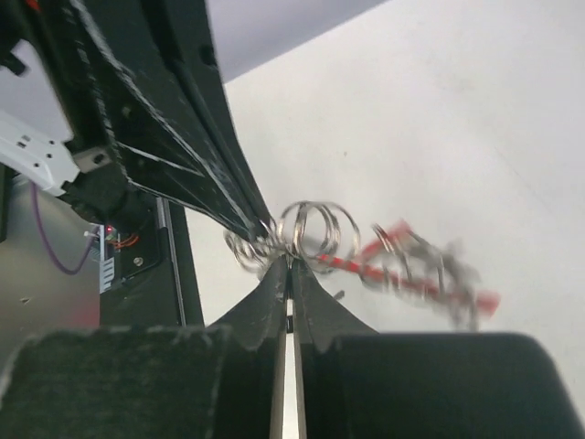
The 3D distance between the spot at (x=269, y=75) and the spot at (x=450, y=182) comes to 39.8 cm.
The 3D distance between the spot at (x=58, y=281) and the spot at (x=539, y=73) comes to 81.1 cm.
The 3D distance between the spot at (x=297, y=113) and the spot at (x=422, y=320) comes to 38.5 cm.
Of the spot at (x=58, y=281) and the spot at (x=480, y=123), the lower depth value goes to the spot at (x=480, y=123).
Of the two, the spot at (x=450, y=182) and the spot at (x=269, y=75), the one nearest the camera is the spot at (x=450, y=182).
